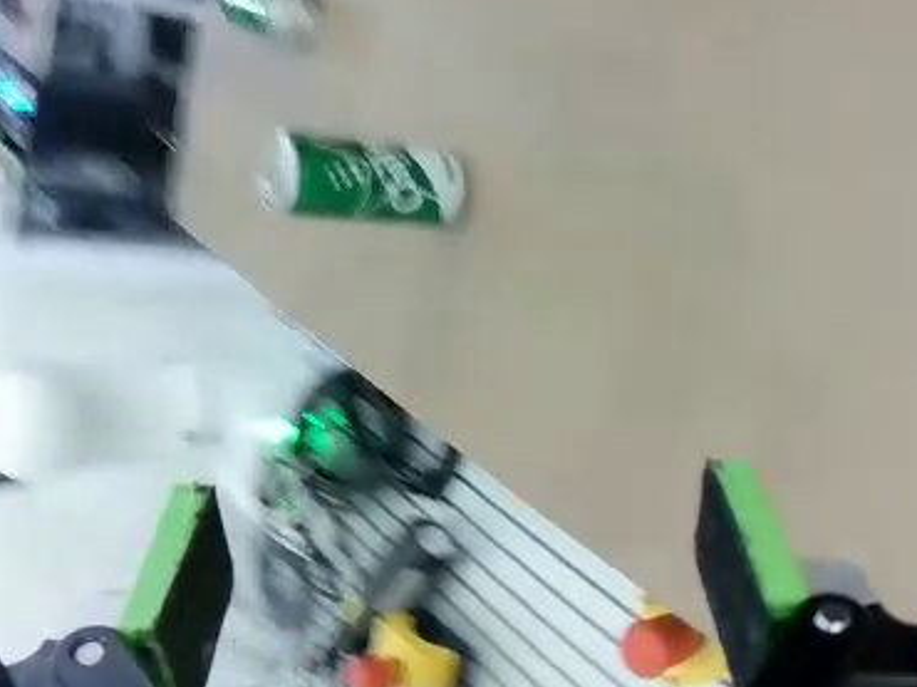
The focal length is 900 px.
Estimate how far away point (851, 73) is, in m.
0.36
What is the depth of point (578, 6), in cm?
52.3
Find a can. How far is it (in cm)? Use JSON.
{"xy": [313, 177], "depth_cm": 54.2}
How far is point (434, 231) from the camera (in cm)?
64.4
